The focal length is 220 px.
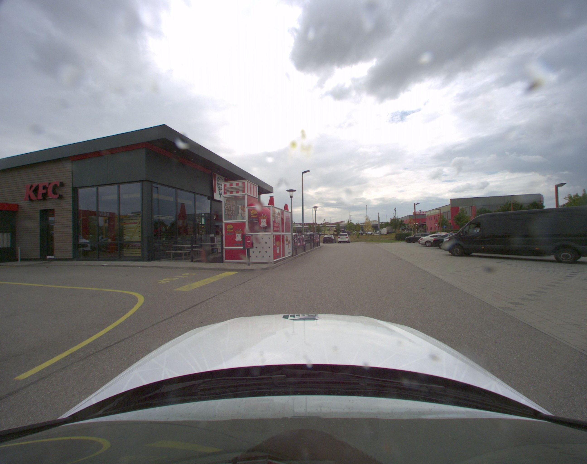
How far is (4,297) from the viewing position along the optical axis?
5.52 meters

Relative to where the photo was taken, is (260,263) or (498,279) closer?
(498,279)

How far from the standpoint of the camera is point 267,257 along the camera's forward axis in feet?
31.9

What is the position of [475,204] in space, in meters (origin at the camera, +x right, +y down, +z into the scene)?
(56.78, -8.24, 70.01)

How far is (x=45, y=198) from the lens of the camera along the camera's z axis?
1266cm

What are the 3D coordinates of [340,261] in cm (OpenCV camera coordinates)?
(218, 156, 1128)

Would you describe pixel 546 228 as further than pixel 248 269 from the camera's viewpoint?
Yes

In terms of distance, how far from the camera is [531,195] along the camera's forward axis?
66385mm

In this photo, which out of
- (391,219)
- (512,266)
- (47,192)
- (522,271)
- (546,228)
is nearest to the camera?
(522,271)

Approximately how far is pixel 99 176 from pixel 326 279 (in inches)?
524

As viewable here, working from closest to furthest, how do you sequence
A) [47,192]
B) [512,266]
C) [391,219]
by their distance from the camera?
[512,266]
[47,192]
[391,219]

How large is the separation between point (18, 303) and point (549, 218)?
19555mm

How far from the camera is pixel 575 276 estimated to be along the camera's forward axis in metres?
7.11

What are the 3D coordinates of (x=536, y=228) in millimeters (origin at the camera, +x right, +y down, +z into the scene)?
(11950, -85, 10968)

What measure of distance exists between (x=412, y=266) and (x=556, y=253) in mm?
7320

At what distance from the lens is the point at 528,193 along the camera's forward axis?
219ft

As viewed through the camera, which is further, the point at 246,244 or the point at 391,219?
the point at 391,219

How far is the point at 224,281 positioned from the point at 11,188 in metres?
17.4

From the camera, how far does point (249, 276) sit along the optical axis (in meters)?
7.34

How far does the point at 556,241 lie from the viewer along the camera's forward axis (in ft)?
34.3

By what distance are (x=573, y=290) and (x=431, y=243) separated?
18.8 metres

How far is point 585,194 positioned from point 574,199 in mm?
845

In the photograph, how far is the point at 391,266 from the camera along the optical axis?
9.82m
